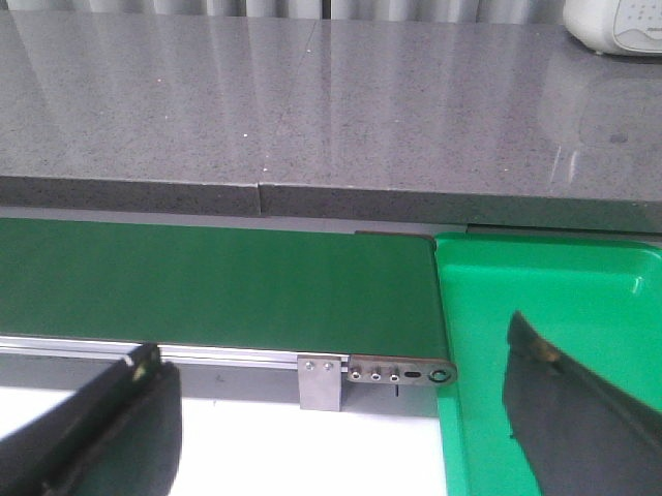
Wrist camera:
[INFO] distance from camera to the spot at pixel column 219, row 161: 56.3 centimetres
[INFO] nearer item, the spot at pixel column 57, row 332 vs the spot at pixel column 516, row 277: The spot at pixel column 57, row 332
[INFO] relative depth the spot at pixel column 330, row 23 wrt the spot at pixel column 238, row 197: 47.8 centimetres
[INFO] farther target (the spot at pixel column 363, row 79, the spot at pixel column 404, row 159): The spot at pixel column 363, row 79
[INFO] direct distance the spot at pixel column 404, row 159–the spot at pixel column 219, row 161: 20.6 centimetres
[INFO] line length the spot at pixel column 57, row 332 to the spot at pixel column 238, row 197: 21.3 centimetres
